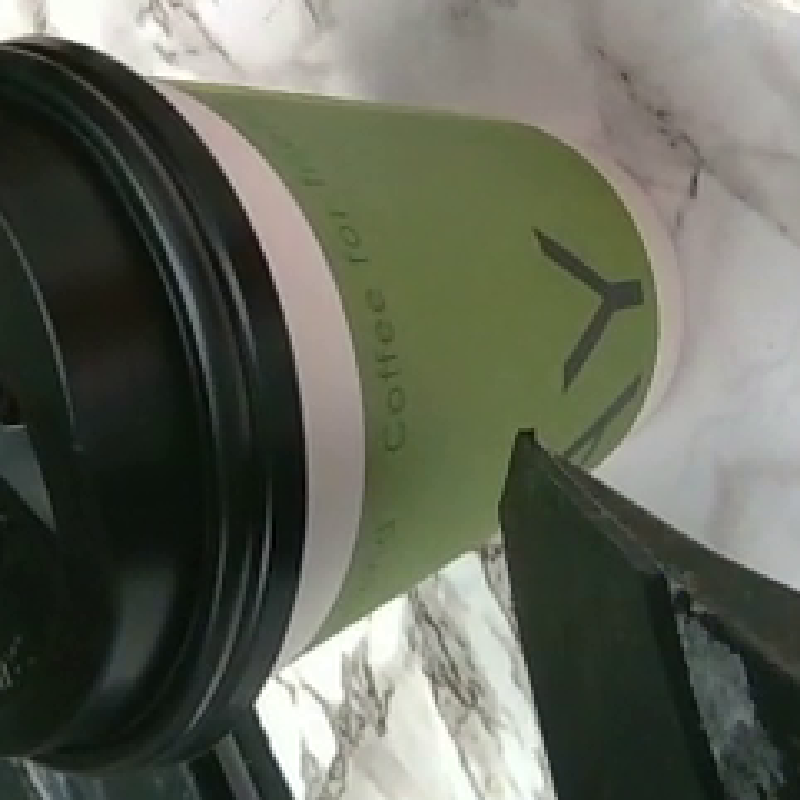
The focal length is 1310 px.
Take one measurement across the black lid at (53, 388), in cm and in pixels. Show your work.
Actual size ≈ 8.3 cm
Edge pixels: (15, 44), (95, 766)
Size in pixels = √((95 − 15)² + (766 − 44)²) = 726 px
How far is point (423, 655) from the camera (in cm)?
26.8
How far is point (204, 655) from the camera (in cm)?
13.5
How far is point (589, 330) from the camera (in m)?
0.184
